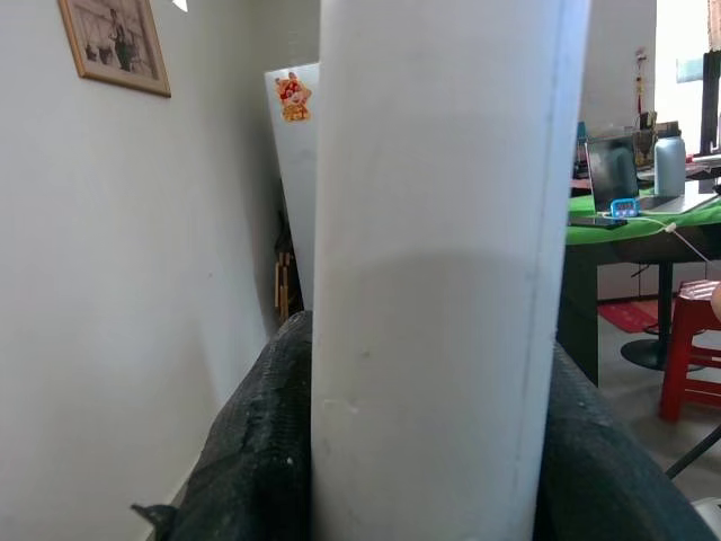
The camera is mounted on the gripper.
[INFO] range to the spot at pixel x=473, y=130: 6.0 centimetres
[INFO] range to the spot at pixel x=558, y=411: 6.3 centimetres
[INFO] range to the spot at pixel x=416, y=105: 6.1 centimetres
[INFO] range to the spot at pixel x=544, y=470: 6.0 centimetres
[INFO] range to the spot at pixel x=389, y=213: 6.5 centimetres
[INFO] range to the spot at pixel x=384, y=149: 6.4 centimetres
